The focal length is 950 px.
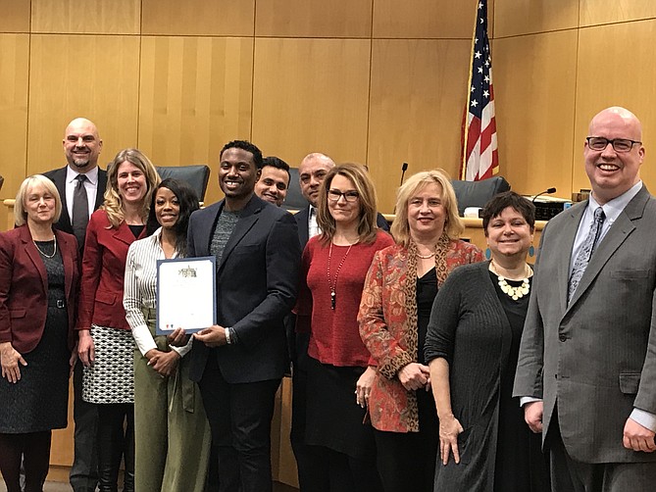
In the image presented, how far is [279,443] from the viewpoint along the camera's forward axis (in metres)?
4.61

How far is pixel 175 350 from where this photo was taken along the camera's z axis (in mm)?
3891

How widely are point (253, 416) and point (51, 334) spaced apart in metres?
1.08

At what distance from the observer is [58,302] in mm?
4219

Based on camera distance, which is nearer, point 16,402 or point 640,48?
point 16,402

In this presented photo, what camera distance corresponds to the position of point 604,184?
255 cm

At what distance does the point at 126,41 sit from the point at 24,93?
1.03 meters

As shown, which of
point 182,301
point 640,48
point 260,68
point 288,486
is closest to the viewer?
point 182,301

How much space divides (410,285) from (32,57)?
6.15m

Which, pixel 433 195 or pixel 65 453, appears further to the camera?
pixel 65 453

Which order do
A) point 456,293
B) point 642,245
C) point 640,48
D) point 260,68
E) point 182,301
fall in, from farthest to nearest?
point 260,68, point 640,48, point 182,301, point 456,293, point 642,245

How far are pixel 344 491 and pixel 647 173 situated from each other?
13.5ft

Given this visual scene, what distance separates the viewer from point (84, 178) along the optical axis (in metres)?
4.73

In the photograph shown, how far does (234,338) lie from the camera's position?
12.0 feet

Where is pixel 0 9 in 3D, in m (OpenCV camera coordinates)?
(-2.90, -2.10, 8.42)

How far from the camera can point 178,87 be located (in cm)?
841

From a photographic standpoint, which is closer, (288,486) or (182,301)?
(182,301)

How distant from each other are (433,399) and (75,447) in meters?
1.95

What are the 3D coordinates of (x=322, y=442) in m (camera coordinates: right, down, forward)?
(-0.02, 0.76, 3.67)

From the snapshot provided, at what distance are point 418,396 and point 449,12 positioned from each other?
215 inches

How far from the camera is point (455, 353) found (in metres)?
3.09

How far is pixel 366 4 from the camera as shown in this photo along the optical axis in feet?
26.9

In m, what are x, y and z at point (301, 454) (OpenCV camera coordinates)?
(-0.11, 0.84, 3.86)
